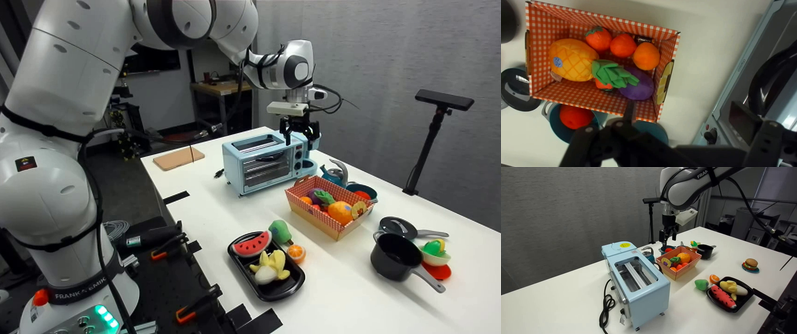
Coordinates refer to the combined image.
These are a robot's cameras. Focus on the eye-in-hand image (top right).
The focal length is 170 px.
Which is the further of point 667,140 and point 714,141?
point 667,140

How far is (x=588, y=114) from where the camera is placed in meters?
0.42

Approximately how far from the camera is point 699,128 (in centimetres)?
45.6

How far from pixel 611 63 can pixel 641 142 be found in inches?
9.92

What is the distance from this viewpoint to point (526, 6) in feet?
0.97

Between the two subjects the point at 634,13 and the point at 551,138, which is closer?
the point at 634,13

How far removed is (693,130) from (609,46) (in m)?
0.30

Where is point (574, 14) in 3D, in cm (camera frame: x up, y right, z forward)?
(12.0, -13.1, 30.7)

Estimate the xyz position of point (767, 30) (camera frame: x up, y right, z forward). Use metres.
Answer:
(0.094, 0.210, 0.311)

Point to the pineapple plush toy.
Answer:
(572, 60)

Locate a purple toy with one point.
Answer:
(640, 89)

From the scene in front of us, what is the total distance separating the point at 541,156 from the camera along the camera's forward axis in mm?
528

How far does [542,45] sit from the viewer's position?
340 mm

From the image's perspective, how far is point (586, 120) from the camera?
0.41m

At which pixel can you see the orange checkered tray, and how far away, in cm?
(602, 18), 29.7 cm

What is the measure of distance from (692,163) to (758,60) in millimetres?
303

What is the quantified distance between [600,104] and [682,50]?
21.3 cm

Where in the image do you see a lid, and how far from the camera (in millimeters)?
(519, 93), 414 millimeters

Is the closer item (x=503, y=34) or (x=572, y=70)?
(x=572, y=70)

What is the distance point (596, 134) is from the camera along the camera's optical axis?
105mm

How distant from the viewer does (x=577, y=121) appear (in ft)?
1.30
